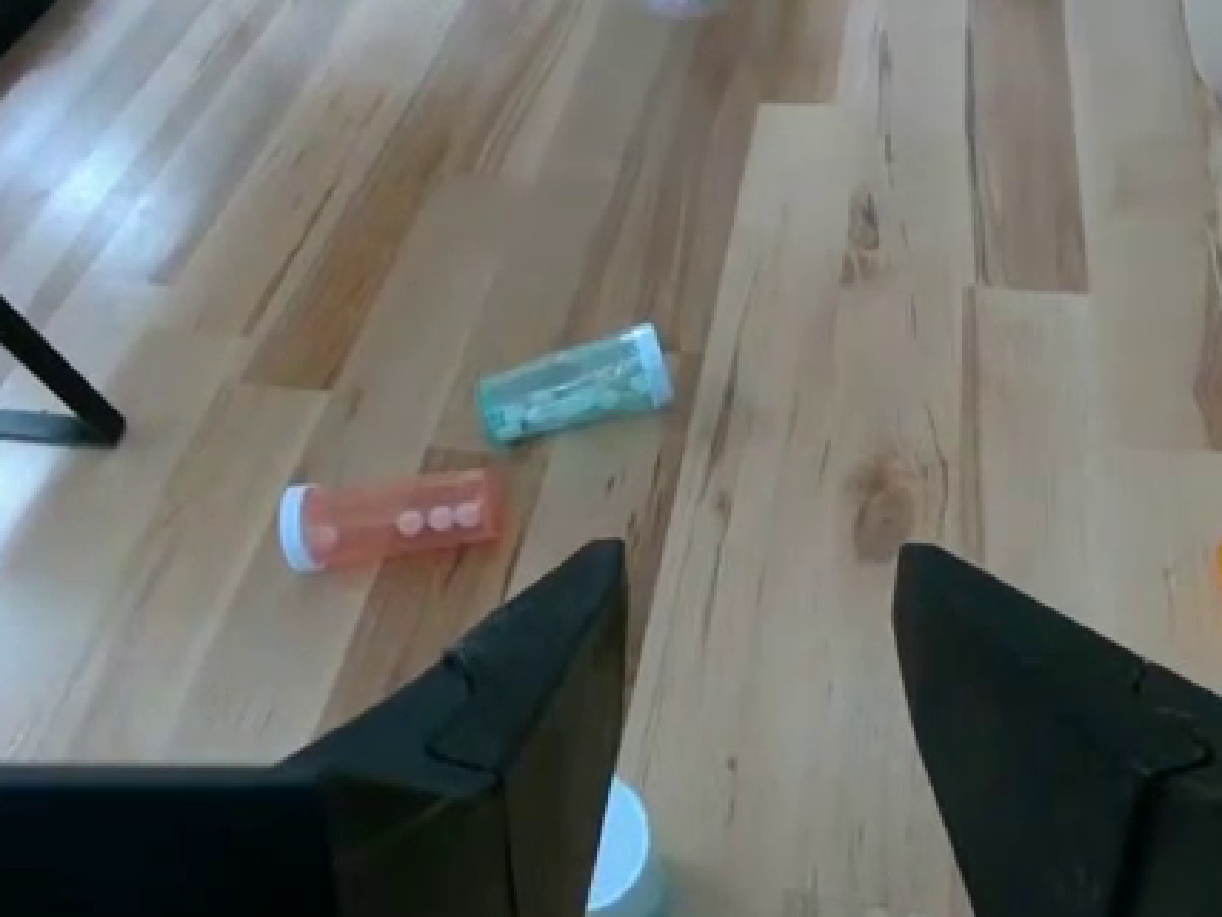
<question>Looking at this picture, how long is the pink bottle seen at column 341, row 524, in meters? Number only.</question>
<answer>0.065</answer>
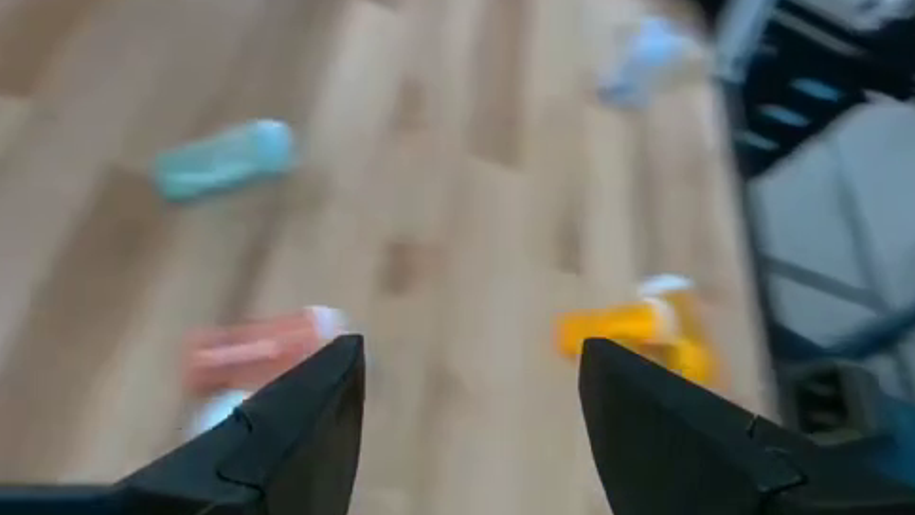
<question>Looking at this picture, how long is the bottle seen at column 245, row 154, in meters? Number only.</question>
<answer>0.069</answer>
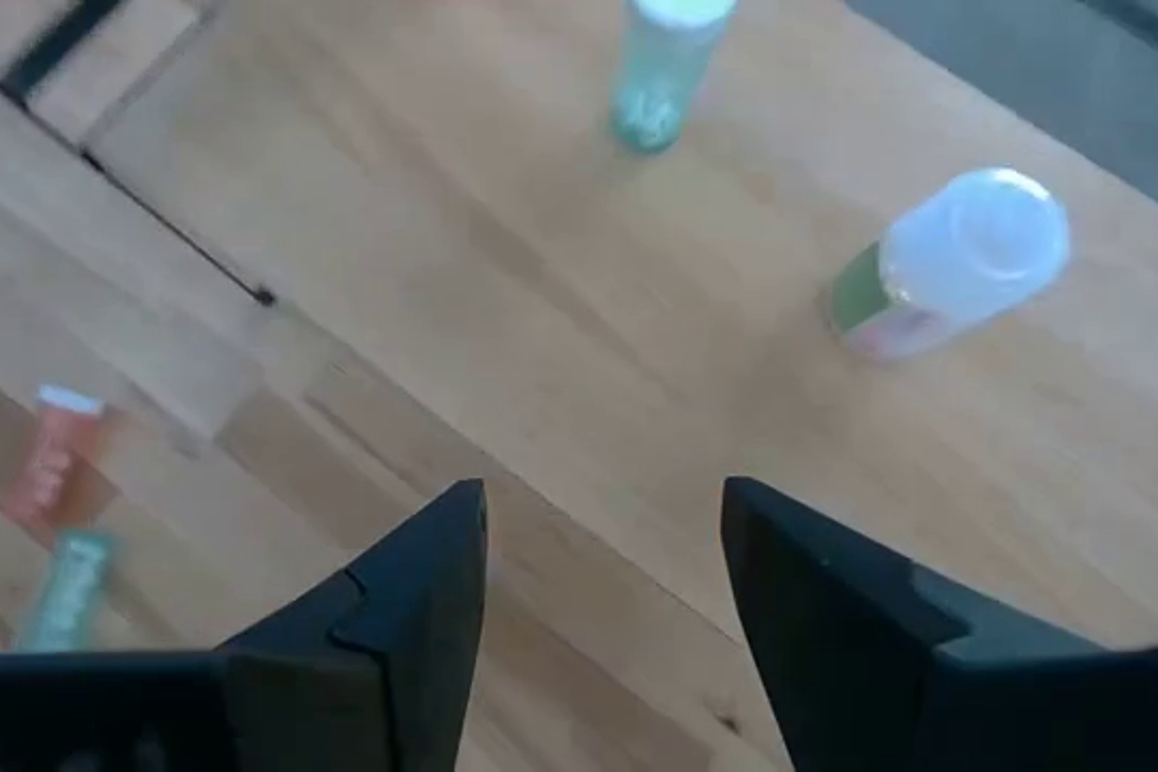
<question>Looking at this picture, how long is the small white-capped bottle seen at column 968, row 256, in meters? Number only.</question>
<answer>0.064</answer>
